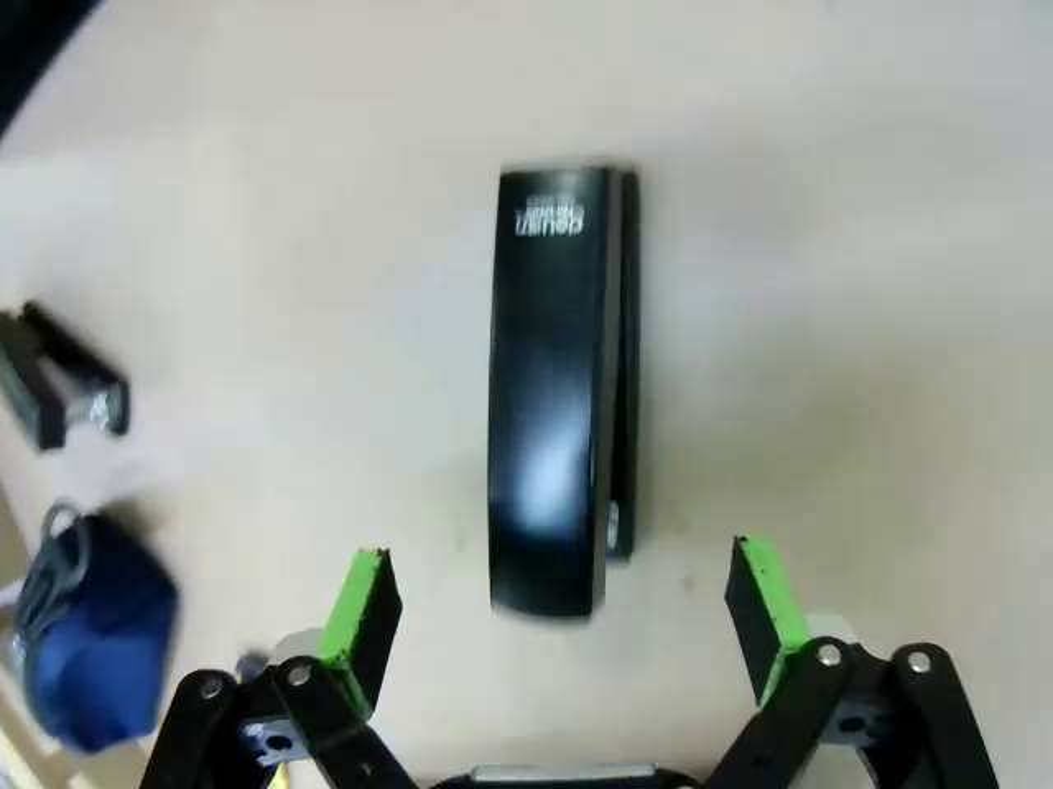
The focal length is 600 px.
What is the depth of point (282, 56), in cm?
18.2
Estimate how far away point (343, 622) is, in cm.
11.3
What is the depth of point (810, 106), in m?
0.138
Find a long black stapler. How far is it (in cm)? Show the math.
Position in the image: (558, 387)
Edges: (559, 619), (568, 167)
Size in the image = √((568 - 559)² + (619 - 167)²) = 452 px
True size ≈ 11.1 cm
Distance from the camera = focal length × true size / size in the image = 600 × 11.1 / 452 = 14.7 cm
